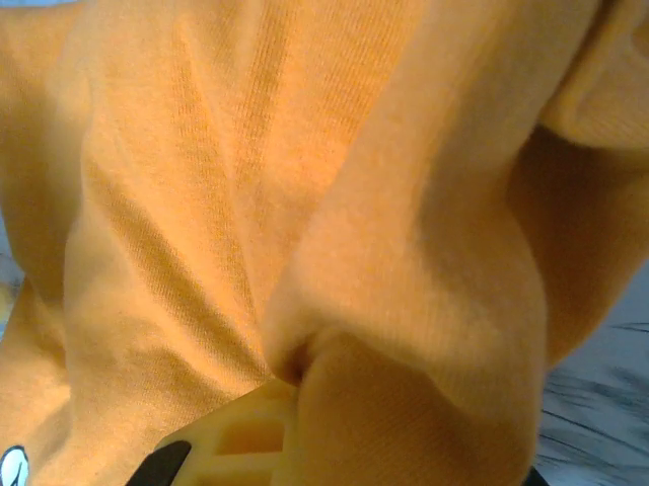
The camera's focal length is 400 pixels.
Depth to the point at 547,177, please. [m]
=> 0.086 m
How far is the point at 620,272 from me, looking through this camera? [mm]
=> 85 mm
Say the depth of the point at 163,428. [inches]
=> 4.0 in
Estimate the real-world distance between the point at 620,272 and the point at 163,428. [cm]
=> 11.6 cm
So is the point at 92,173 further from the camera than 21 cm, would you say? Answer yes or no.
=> no
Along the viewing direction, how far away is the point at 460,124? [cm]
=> 6.7 cm
